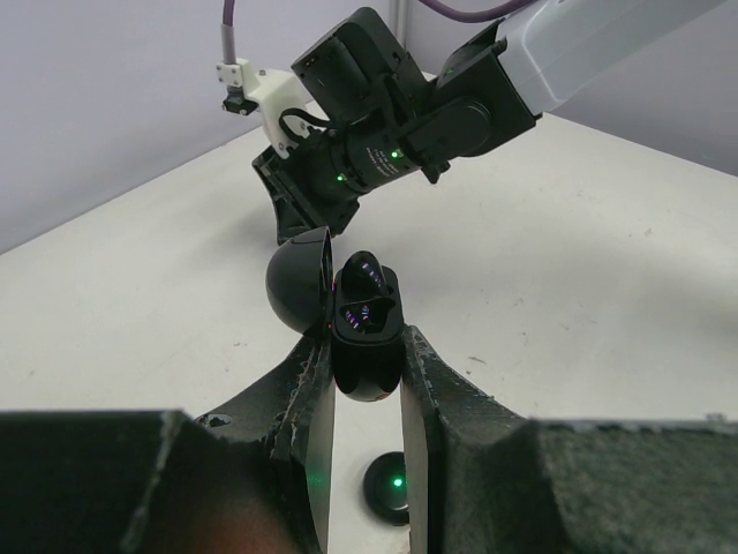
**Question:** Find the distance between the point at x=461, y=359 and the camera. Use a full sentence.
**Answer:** The point at x=461, y=359 appears at a camera distance of 40.5 centimetres.

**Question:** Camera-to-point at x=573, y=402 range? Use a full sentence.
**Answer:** The picture puts the point at x=573, y=402 at a depth of 37.7 centimetres.

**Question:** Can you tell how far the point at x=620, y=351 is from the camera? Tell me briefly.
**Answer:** The depth of the point at x=620, y=351 is 41.3 centimetres.

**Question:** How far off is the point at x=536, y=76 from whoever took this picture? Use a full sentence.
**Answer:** The camera sees the point at x=536, y=76 at a depth of 28.1 centimetres.

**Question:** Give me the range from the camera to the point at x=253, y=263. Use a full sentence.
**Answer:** The z-distance from the camera to the point at x=253, y=263 is 48.4 centimetres.

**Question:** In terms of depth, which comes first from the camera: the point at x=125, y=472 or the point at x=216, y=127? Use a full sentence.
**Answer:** In the depth comparison of the point at x=125, y=472 and the point at x=216, y=127, the closer one is the point at x=125, y=472.

